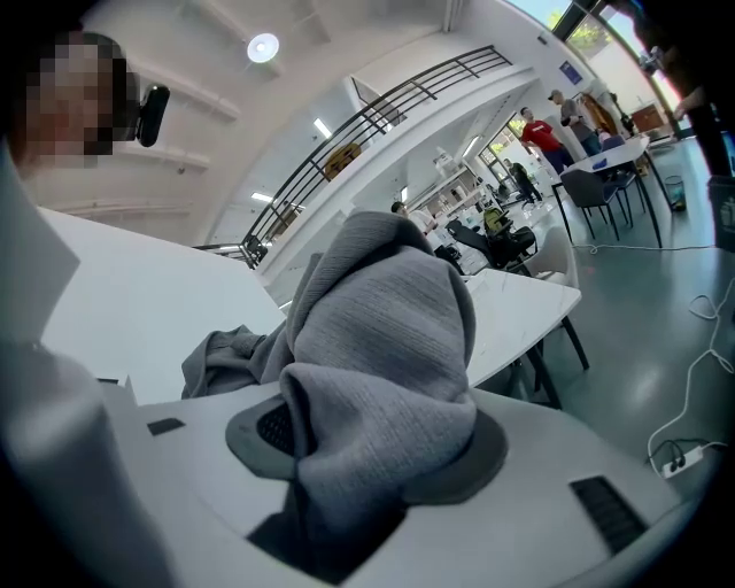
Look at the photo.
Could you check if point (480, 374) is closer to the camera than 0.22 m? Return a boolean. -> False
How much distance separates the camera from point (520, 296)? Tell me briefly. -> It's roughly 0.575 m from the lens.
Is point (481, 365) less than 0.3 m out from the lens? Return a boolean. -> False
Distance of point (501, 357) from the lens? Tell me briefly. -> It's about 0.439 m away.
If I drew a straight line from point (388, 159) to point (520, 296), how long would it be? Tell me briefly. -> The distance is about 2.985 m.
